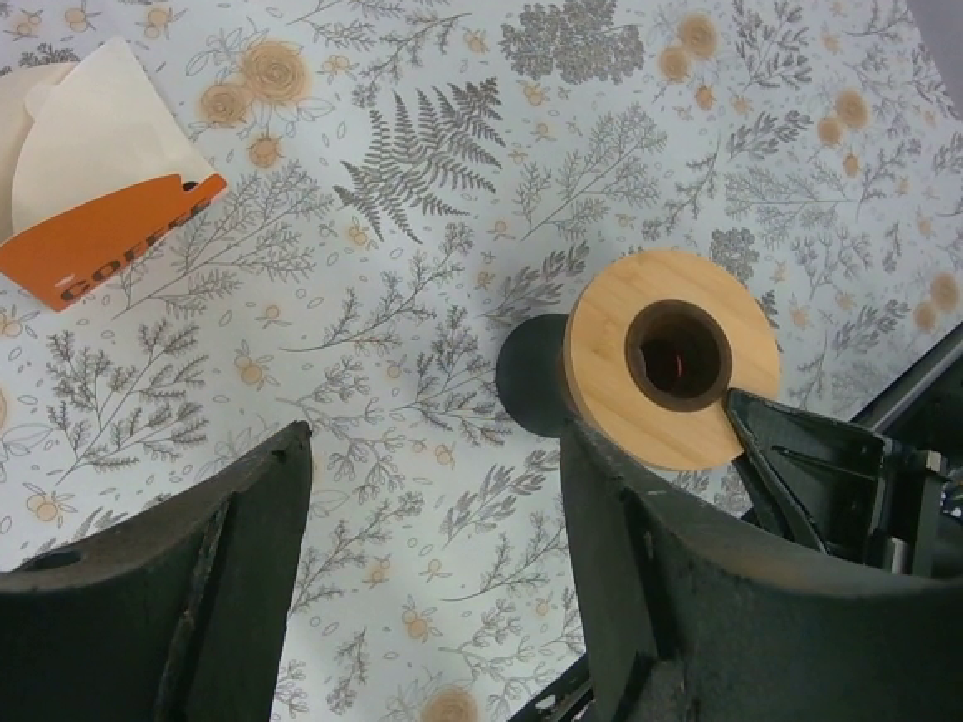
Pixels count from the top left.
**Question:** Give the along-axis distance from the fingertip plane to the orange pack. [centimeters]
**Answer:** 20.6 centimeters

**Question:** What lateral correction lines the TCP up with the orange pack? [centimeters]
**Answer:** Left by 19.3 centimeters

